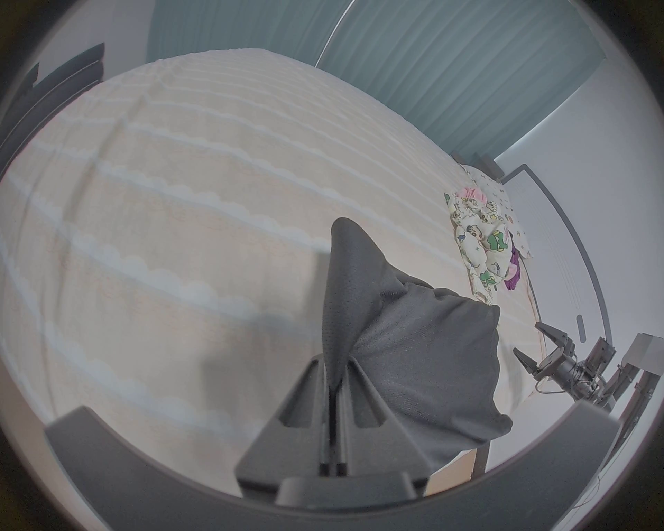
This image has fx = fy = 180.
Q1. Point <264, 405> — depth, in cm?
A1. The depth is 9.3 cm.

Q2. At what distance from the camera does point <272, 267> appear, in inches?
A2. I'd estimate 5.4 in.

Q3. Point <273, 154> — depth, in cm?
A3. 19.1 cm from the camera.

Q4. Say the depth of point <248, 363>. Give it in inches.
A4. 4.0 in or so.

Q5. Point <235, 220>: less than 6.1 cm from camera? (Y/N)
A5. N

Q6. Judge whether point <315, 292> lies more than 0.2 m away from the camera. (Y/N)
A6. N

